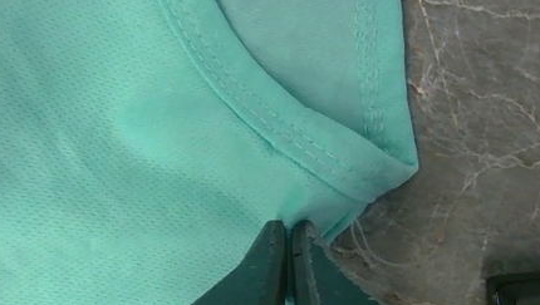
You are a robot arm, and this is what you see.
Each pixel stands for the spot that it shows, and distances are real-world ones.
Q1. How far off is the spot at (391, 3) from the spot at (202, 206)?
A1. About 7.6cm.

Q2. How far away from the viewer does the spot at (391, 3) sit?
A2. About 15.0cm.

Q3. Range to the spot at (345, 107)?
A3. About 15.0cm.

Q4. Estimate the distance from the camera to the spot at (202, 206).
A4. About 14.9cm.

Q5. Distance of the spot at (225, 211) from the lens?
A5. About 14.9cm.

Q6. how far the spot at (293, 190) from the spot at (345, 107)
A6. About 2.7cm.

